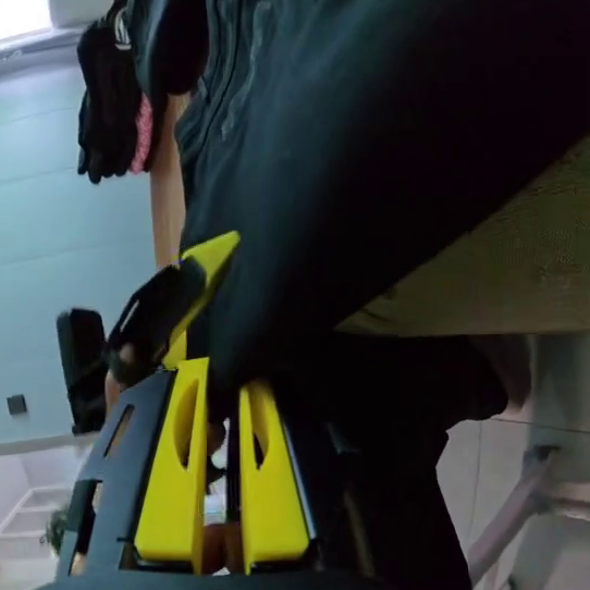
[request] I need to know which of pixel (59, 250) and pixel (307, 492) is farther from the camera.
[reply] pixel (59, 250)
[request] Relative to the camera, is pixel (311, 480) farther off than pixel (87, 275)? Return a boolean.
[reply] false
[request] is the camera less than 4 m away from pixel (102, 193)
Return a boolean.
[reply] true
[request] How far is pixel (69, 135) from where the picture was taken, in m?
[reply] 1.52 m
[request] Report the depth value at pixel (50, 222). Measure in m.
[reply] 1.38 m
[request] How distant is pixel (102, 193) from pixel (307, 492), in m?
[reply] 1.96 m
